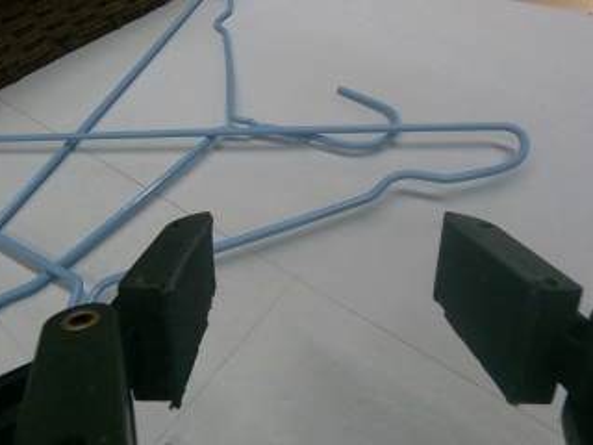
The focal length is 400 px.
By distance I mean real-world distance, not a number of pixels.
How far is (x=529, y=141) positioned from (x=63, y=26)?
346 millimetres

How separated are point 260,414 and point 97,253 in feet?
0.369

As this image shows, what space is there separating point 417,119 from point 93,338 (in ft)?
0.717

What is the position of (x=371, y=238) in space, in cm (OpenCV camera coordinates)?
(3.5, 0.7, 18.7)

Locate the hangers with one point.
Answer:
(267, 130)

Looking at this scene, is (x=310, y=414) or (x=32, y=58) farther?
(x=32, y=58)

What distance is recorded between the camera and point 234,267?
0.601ft

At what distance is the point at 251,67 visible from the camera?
0.952 ft

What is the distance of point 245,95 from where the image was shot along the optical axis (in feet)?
0.882

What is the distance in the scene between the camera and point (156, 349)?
0.230ft

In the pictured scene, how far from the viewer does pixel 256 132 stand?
0.776 feet

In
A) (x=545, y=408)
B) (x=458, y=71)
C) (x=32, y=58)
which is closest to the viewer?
(x=545, y=408)

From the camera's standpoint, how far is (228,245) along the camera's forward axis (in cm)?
18.9

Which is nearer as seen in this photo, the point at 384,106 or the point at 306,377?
the point at 306,377

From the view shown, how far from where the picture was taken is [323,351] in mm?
155

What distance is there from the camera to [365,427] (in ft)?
0.450

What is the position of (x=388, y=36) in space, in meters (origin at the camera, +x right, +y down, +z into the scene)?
(0.069, -0.140, 0.301)

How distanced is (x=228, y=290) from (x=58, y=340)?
116mm
